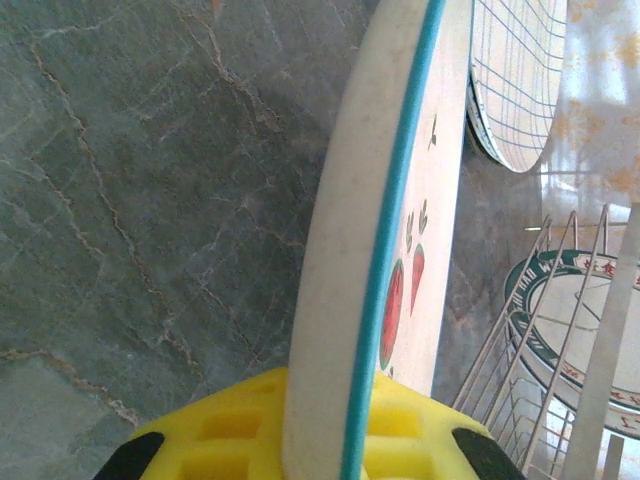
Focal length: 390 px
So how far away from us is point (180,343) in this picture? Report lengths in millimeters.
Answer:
143 mm
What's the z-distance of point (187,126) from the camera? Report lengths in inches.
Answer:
5.4 in
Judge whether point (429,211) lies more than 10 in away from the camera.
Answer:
no
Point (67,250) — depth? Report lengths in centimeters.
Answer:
11.3 cm
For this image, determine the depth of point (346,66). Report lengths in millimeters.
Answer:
196 mm
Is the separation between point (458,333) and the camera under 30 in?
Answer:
yes
